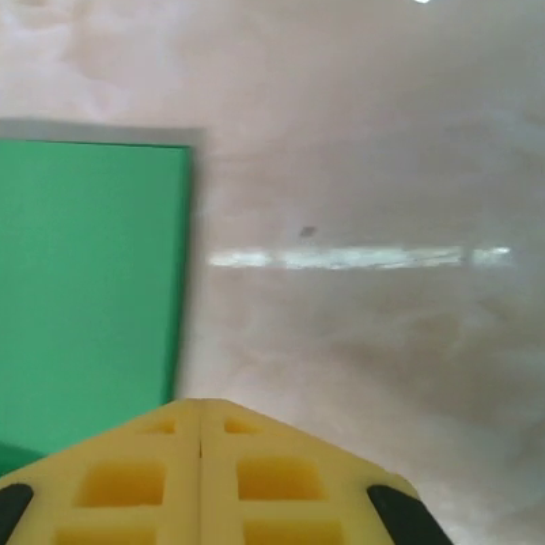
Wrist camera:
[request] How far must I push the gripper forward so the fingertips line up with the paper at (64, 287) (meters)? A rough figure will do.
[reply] About 0.06 meters, forward only.
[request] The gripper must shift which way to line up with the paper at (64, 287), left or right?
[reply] Looks like left.
